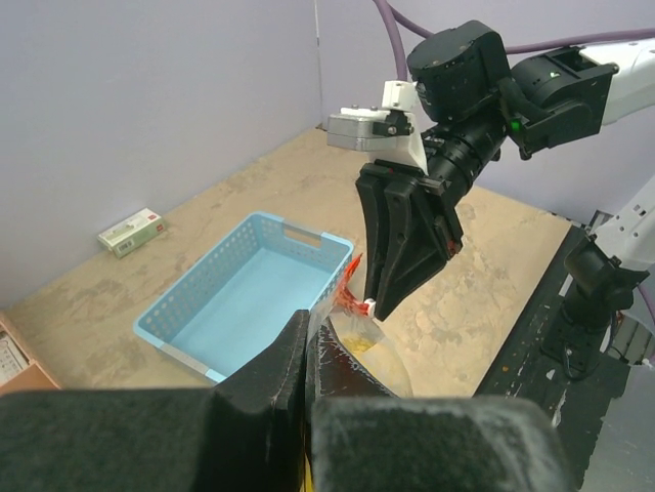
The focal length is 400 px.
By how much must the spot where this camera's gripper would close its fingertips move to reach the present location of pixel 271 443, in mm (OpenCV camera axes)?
(1, -1, -100)

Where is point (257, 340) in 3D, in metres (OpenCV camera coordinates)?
(-0.117, 0.141, 0.617)

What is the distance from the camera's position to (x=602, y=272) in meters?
0.514

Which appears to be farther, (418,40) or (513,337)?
(418,40)

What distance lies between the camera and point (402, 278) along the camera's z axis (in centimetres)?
34.6

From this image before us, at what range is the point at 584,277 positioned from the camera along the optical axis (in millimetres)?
537

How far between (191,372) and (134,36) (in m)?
0.575

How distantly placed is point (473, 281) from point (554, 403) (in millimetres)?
230

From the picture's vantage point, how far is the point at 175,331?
621 millimetres

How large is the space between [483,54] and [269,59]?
743mm

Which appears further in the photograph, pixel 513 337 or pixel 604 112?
pixel 513 337

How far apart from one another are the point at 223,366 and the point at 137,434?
0.596 m

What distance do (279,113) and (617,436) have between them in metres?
0.924

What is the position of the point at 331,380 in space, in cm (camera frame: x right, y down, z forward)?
(0.0, 2.7, 8.1)

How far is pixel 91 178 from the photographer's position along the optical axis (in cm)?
72.2

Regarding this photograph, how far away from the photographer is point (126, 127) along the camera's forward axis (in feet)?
2.407

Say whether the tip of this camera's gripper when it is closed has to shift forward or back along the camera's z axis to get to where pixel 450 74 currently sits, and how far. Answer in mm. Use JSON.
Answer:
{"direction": "forward", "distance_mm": 151}

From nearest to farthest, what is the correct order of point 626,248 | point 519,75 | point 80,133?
point 519,75
point 626,248
point 80,133

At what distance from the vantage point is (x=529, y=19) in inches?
27.15

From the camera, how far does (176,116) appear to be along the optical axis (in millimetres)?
803

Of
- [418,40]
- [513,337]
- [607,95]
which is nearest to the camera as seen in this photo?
[607,95]

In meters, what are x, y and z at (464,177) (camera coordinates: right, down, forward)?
(0.111, -0.060, 0.335)

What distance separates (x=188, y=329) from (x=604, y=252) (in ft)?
2.010

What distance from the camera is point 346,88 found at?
1039mm

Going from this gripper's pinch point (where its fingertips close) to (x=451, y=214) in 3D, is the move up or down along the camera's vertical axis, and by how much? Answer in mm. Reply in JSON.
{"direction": "up", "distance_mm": 53}

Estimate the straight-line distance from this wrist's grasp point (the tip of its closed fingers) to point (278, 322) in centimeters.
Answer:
50.7

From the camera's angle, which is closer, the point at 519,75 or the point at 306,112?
the point at 519,75
